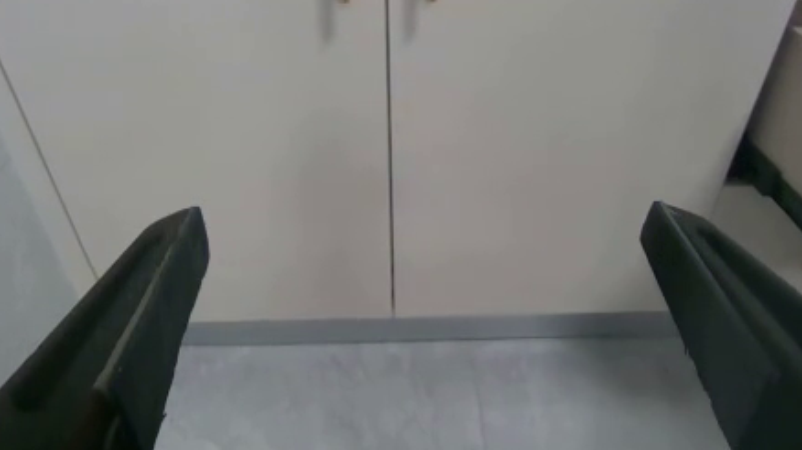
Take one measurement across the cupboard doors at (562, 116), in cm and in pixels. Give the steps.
Actual size ≈ 40.8 cm
Edge pixels: (390, 116), (747, 116)
Size in pixels = 747 - 390 = 357 px
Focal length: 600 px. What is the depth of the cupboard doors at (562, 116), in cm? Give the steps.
Distance from the camera = focal length × actual size / size in pixels = 600 × 40.8 / 357 = 68.6 cm
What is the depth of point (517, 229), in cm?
78.8
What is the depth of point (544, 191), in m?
0.747
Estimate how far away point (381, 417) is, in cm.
91.4
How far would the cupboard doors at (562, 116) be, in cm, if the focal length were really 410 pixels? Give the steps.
Distance from the camera = focal length × actual size / size in pixels = 410 × 40.8 / 357 = 46.9 cm
